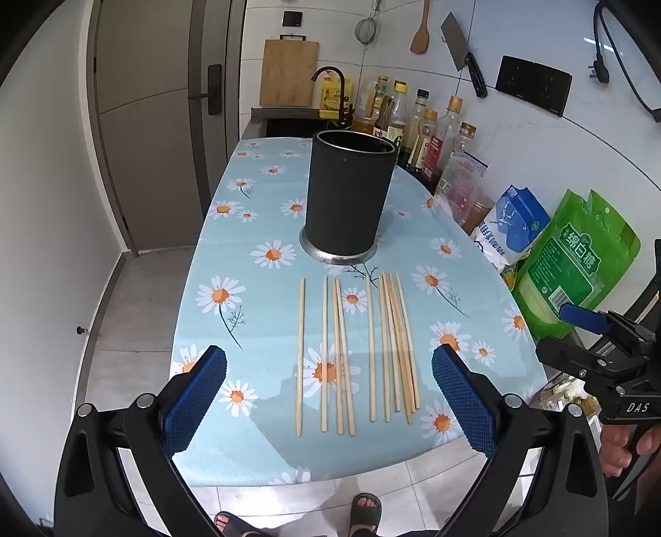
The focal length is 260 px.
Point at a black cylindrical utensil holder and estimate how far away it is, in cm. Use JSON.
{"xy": [352, 166], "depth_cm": 26.4}
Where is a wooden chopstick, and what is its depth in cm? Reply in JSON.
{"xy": [407, 325], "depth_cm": 29.8}
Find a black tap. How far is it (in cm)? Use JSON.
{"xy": [329, 67], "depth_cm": 82.8}
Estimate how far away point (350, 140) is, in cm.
32.9
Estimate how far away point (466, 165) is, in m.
0.404
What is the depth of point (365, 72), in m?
0.951
